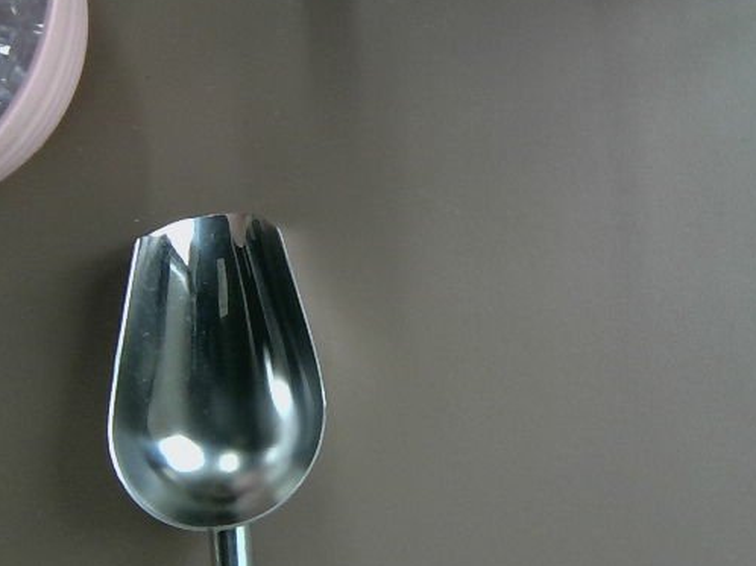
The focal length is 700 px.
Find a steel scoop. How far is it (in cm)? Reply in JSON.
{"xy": [219, 393], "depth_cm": 32.8}
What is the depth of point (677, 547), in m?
0.358
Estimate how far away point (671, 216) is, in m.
0.361
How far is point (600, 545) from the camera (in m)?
0.356
